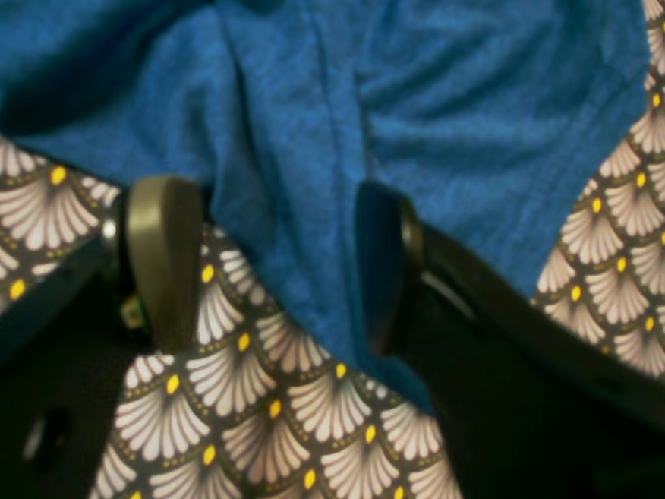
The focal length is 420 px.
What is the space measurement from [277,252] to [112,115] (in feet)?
0.235

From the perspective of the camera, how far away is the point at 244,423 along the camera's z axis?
0.144m

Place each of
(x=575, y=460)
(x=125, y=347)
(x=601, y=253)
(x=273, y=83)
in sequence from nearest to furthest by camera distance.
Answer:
(x=575, y=460), (x=125, y=347), (x=273, y=83), (x=601, y=253)

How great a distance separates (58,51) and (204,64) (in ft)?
0.145

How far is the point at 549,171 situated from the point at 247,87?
13.0cm

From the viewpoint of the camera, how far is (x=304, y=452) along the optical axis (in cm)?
15.0

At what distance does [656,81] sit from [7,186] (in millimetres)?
274

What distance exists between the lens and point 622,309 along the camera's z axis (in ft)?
0.649

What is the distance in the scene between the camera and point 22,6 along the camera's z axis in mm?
108

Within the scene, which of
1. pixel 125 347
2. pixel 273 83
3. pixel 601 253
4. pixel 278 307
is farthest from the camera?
pixel 601 253

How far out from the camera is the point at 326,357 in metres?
0.153

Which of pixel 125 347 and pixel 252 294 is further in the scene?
pixel 252 294

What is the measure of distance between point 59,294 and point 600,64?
22.0 centimetres

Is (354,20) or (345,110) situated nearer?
(345,110)

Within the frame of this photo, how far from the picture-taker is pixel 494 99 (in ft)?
0.588

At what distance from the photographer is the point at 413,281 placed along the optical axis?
0.086m

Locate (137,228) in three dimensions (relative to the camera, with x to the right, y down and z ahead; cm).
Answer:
(-3.6, -0.4, 7.3)

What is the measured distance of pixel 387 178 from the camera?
0.160 metres

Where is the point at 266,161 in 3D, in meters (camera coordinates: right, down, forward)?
(-0.022, -0.029, 0.133)

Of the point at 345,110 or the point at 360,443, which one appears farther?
the point at 360,443

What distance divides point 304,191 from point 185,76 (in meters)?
0.052

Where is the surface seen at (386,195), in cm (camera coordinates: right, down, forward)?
(1.2, -1.2, 9.5)

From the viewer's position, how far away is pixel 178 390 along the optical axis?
5.41 inches
